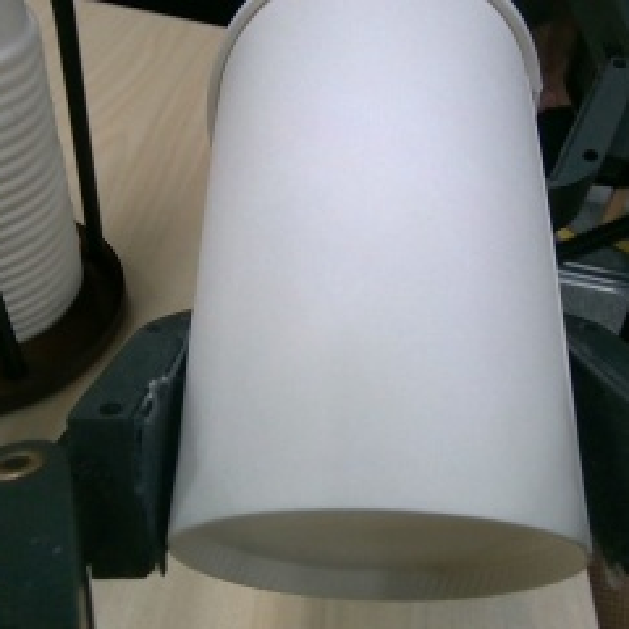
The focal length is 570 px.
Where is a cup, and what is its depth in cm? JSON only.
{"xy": [373, 302], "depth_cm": 6.2}
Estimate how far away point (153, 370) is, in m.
0.07
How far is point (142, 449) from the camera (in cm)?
6.5
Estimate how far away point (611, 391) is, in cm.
6.8
